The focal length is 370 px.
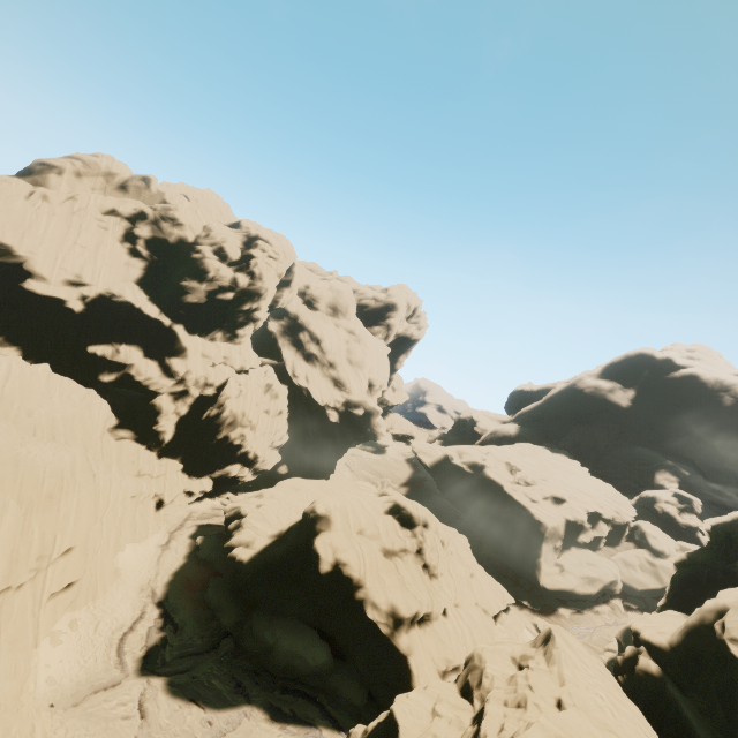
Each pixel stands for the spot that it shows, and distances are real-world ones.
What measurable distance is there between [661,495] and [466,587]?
47167 mm

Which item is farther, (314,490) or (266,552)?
(314,490)

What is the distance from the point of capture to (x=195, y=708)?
2216 centimetres

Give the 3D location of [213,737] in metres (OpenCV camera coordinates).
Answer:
(-8.78, 20.86, 20.89)

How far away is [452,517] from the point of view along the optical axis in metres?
73.1

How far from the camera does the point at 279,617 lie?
28453 mm

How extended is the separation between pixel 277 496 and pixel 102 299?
100 ft

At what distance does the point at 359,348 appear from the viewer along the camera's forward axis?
76375 mm

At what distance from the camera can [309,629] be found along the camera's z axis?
1111 inches

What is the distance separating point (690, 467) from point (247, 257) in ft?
284

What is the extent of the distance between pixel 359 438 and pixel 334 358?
1644 cm

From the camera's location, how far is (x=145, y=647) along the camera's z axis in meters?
25.3

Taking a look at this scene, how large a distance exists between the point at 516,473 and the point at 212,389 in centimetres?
4994

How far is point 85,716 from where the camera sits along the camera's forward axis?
2016cm

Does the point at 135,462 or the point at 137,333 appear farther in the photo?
the point at 137,333

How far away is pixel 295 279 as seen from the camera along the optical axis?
61250mm

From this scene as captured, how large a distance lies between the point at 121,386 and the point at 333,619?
111 ft

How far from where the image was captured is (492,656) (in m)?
20.1

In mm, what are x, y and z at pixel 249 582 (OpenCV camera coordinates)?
(-9577, 17164, 29609)

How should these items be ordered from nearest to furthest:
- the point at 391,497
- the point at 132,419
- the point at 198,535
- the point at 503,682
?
1. the point at 503,682
2. the point at 391,497
3. the point at 198,535
4. the point at 132,419

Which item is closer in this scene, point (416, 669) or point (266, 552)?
point (416, 669)

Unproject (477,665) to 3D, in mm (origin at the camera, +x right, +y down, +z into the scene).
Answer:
(5897, 16069, 19969)

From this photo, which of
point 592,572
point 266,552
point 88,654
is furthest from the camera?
point 592,572
